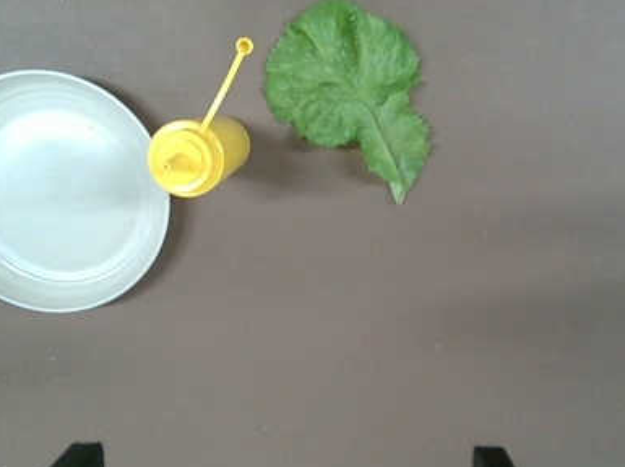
Left/right direction to push the yellow squeeze bottle to the leaf: right.
Vertical direction in the photo, the leaf to the yellow squeeze bottle: down.
